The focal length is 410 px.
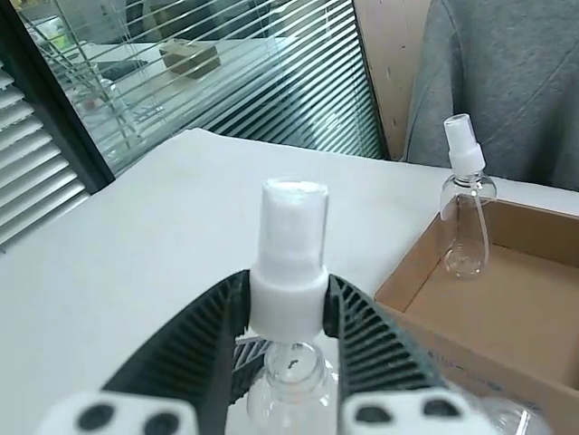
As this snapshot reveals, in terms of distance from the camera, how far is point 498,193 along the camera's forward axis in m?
0.459

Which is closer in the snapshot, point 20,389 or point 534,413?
point 534,413

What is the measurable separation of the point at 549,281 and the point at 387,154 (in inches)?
51.23

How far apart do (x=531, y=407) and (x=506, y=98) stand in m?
0.348

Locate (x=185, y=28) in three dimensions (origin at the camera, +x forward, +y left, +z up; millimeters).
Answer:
(832, 226, 384)

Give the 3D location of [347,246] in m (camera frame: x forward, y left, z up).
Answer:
(0.444, -0.056, -0.031)

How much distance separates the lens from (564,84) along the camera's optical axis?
0.423 m

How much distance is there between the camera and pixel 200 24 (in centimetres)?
85.8

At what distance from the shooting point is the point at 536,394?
0.247 m

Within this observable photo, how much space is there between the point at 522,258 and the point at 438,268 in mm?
74

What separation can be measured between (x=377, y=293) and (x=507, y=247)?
15.1 centimetres

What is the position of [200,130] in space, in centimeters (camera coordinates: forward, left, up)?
(75.8, 18.0, 16.1)

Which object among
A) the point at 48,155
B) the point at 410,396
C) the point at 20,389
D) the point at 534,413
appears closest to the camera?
the point at 410,396

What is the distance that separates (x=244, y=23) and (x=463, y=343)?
903 mm

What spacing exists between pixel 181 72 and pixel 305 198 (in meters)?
0.820

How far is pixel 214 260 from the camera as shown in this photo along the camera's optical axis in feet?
1.564

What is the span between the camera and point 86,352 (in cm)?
41.0

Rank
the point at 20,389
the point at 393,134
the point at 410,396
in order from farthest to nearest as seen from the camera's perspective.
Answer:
the point at 393,134, the point at 20,389, the point at 410,396

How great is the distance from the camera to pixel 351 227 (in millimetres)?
464

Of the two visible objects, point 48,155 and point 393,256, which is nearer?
point 393,256

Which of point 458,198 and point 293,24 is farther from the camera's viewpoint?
point 293,24

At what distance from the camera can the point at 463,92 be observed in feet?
1.683

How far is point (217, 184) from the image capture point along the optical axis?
60.4 centimetres
